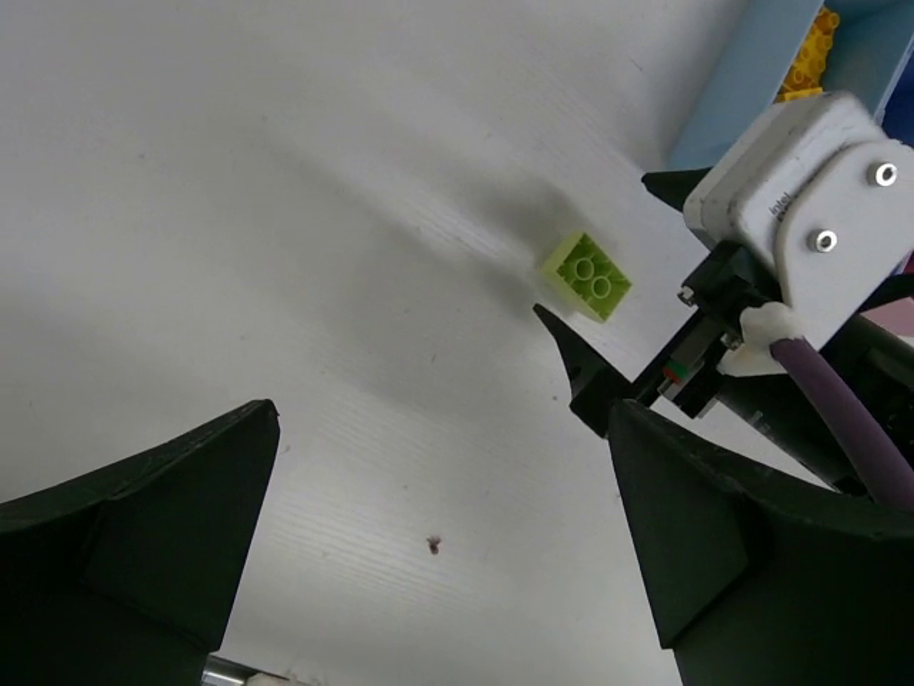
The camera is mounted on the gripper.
> Please report the distance between the fingertips and the light blue bin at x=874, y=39.
407 mm
